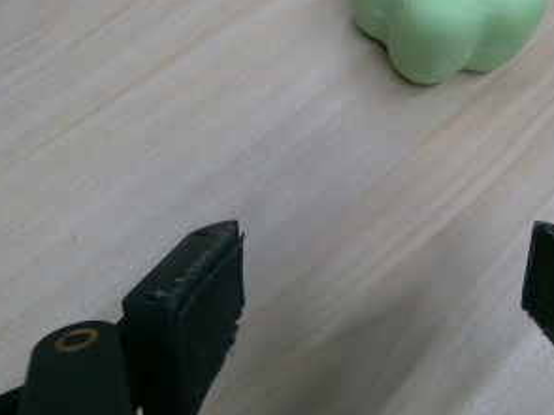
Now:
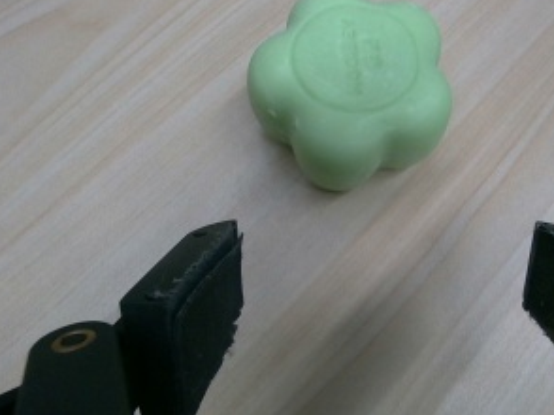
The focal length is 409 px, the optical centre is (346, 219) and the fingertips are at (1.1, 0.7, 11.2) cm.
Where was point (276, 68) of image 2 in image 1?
out of view
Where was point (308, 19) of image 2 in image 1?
out of view
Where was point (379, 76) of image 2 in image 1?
out of view
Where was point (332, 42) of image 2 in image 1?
out of view
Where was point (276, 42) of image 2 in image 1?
out of view
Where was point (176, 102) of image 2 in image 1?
out of view
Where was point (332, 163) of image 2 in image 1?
[434, 38]
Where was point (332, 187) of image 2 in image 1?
[420, 79]
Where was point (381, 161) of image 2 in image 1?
[473, 51]
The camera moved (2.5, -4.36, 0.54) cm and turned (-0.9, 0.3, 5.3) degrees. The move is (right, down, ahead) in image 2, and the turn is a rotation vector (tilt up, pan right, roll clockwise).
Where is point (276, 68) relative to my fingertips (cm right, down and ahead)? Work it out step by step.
Match in image 1: out of view, so can't triangulate
Estimated depth ≈ 11.9 cm
Right of the camera = (x - centre x) * depth / focal length = (276 - 346) * 11.9 / 409 = -2.0 cm
Down from the camera = (y - centre y) * depth / focal length = (68 - 219) * 11.9 / 409 = -4.4 cm
Offset = (right, down, depth) - fingertips = (-2.0, -4.4, 11.9) - (1.1, 0.7, 11.2) = (-3.1, -5.1, 0.7) cm
Is that point where the fingertips would close? no
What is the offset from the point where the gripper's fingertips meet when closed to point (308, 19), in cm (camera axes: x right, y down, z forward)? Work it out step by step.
Match in image 1: out of view, so can't triangulate
Estimated depth ≈ 12.5 cm
Right of the camera = (x - centre x) * depth / focal length = (308 - 346) * 12.5 / 409 = -1.2 cm
Down from the camera = (y - centre y) * depth / focal length = (19 - 219) * 12.5 / 409 = -6.1 cm
Offset = (right, down, depth) - fingertips = (-1.2, -6.1, 12.5) - (1.1, 0.7, 11.2) = (-2.3, -6.8, 1.3) cm
Is that point where the fingertips would close? no
